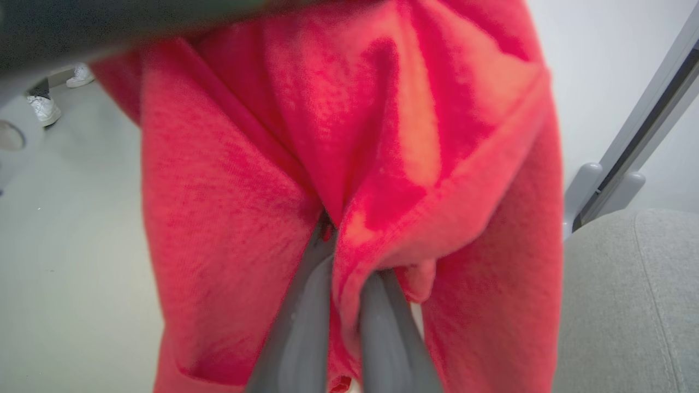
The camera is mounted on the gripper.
how far apart the spot at pixel (105, 255) and the spot at pixel (56, 256)
(a) 334 millimetres
(b) 154 millimetres
b

Is it the case that the spot at pixel (599, 80) lies farther from the camera than the spot at pixel (53, 248)?
(a) Yes
(b) No
b

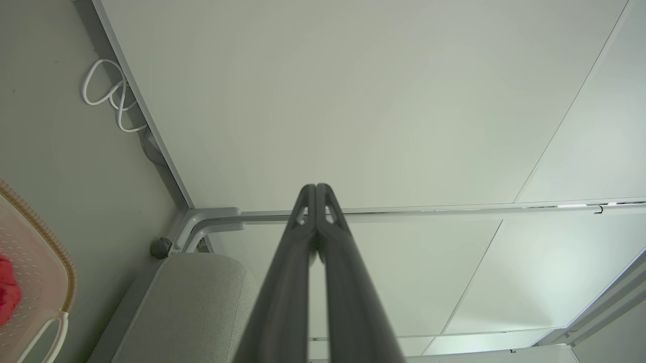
how far apart the spot at pixel (518, 105) and the spot at pixel (532, 128)
(a) 340 millimetres
(b) 106 millimetres
(c) 59 millimetres
(d) 190 millimetres
b

Is it the case that the spot at pixel (348, 83) lies farther from the camera than the spot at pixel (550, 242)?
(a) Yes
(b) No
b

